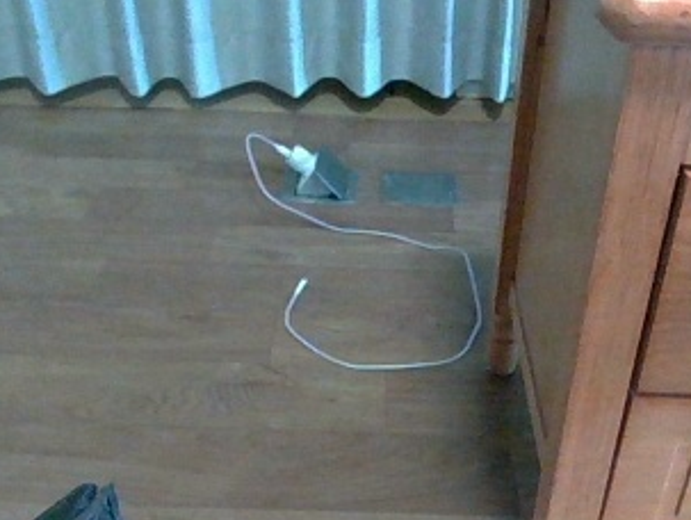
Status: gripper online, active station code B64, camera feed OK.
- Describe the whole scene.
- A white cable curves across a brown wood-look floor from a plug in a raised floor outlet, next to a closed flat metal cover. Pale bluish curtains hang along the top, and wooden furniture stands on the right. A dark object pokes in at the bottom left.
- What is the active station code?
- B64
- What's the range from the camera to the nightstand at [623, 7], in centimetres? Answer in JSON.
- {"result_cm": 42.5}
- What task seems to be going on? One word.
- Charging
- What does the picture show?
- A white charger is plugged into an open floor outlet, with its cable lying across a wood-look floor beside wooden furniture.
